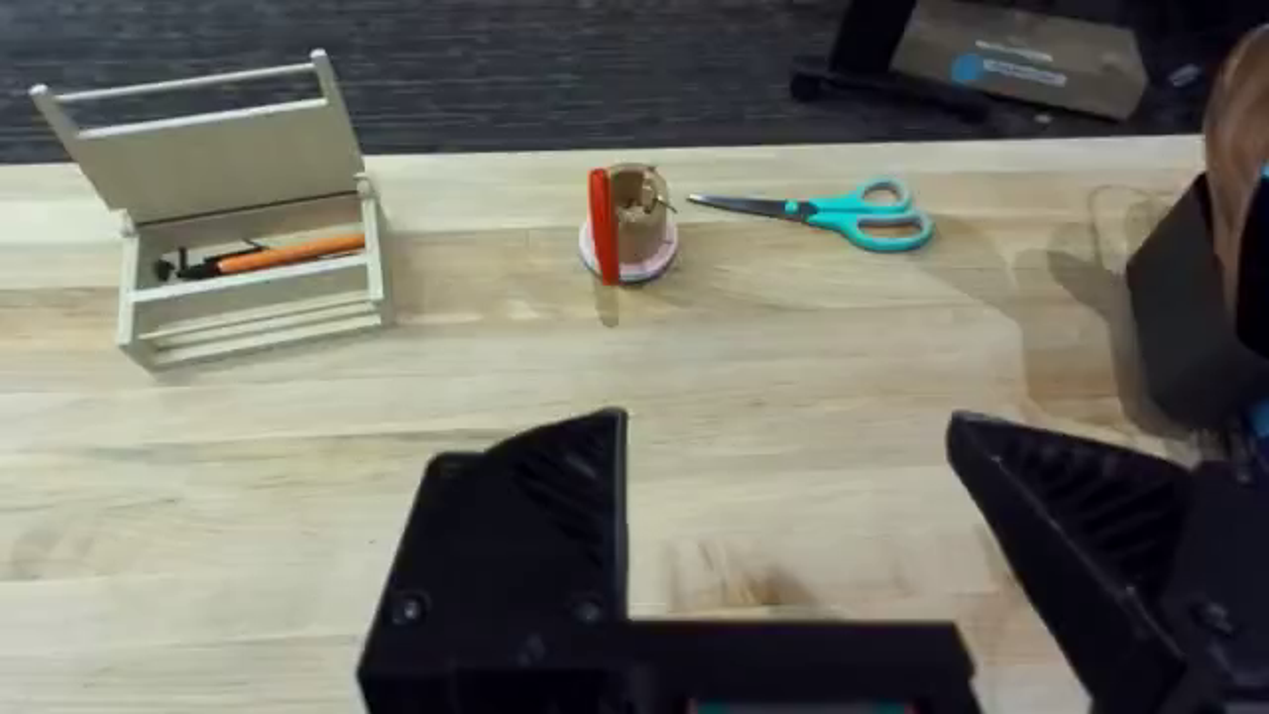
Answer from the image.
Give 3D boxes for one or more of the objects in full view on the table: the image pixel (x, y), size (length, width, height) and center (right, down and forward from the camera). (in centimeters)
- wooden box: [276, 175], [19.9, 15.3, 11.4], [-29.4, -9.7, 53.6] cm

